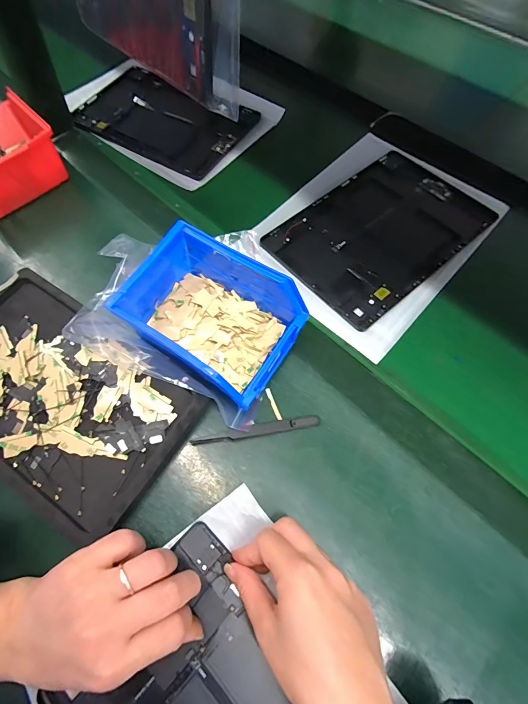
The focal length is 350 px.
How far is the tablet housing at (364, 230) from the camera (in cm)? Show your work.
Edge pixels: (261, 245), (496, 215)
Real span ≈ 27.0 cm
Apparent span = √((496 - 261)² + (245 - 215)²) = 237 px
Distance from the camera = focal length · real span / apparent span = 350 · 27.0 / 237 = 39.9 cm
